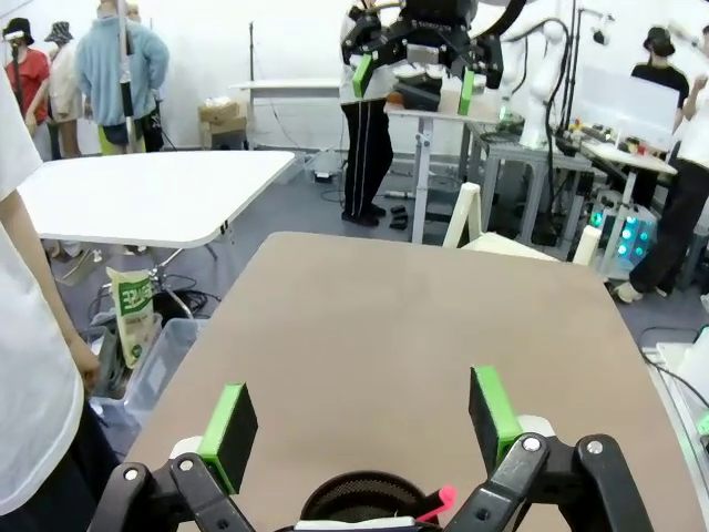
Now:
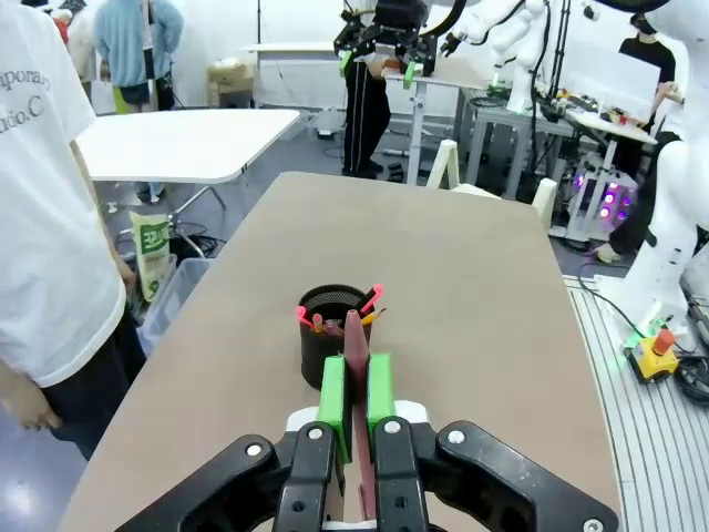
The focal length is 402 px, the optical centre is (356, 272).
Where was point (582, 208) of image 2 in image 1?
[600, 247]
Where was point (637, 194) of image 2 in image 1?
[656, 228]
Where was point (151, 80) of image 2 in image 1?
[129, 118]
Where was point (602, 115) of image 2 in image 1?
[619, 146]
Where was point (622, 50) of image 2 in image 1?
[635, 75]
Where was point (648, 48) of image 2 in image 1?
[661, 73]
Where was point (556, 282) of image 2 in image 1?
[645, 378]
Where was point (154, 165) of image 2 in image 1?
[118, 221]
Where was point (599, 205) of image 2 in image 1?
[618, 242]
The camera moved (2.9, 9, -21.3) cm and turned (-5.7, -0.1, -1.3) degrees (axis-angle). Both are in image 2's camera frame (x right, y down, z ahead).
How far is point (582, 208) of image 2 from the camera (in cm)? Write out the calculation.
Same point in image 1: (600, 247)
Lens distortion: too large to triangulate
Depth ≈ 253.6 cm
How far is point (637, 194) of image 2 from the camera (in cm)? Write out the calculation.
Same point in image 1: (656, 228)
Lens distortion: too large to triangulate
Depth ≈ 228.8 cm
